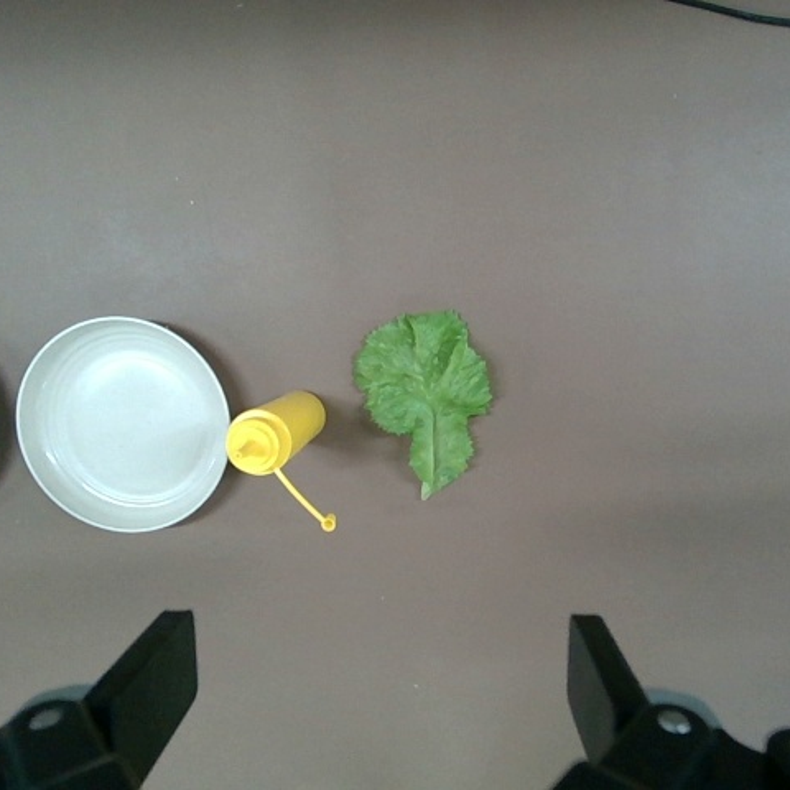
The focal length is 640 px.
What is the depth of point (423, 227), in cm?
56.8
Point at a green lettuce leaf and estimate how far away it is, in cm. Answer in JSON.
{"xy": [420, 377], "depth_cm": 56.7}
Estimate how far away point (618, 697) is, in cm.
11.4
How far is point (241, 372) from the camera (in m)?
0.59
